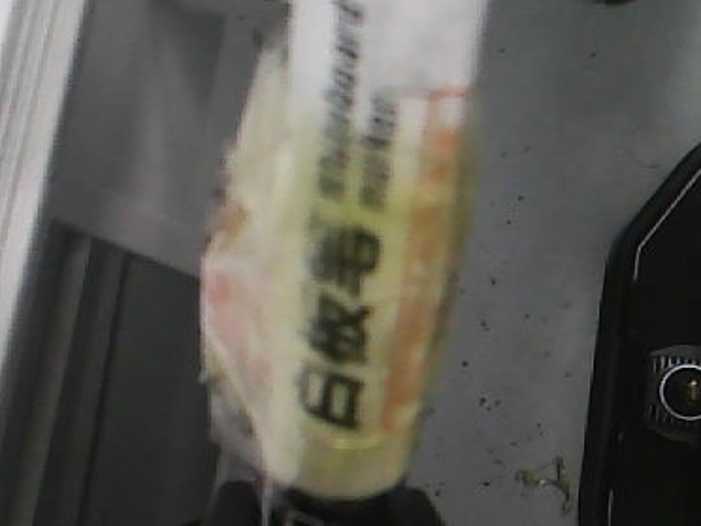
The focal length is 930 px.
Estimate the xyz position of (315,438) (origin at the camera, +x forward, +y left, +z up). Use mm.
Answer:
(85, 3, -16)

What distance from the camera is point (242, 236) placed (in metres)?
0.085

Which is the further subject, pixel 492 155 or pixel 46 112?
pixel 492 155

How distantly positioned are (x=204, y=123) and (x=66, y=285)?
15.4cm

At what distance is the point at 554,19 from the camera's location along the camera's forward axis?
1071 millimetres

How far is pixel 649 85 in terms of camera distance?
1.043 m

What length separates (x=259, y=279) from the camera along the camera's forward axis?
0.085m

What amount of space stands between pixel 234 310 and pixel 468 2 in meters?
0.038

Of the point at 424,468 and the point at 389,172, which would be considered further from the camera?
the point at 424,468

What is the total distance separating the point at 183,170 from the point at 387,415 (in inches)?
15.30

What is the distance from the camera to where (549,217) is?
1.036 m

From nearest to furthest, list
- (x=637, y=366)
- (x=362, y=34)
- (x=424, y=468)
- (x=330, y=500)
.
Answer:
(x=362, y=34), (x=330, y=500), (x=637, y=366), (x=424, y=468)

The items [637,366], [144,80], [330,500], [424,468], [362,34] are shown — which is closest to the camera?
[362,34]

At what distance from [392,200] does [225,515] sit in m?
0.047

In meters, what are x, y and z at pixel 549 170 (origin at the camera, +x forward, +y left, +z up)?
(1.045, -0.221, 0.102)

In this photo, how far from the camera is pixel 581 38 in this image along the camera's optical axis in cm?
106.3

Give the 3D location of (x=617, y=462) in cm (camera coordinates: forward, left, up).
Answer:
(86.4, -24.6, -18.5)

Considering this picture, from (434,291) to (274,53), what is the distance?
0.081ft

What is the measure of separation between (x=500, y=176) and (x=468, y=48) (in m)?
0.999

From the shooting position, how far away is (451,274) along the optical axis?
0.082 meters

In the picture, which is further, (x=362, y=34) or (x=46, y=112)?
(x=46, y=112)

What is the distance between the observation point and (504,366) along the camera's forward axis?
3.323 feet

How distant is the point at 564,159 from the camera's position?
3.427 feet
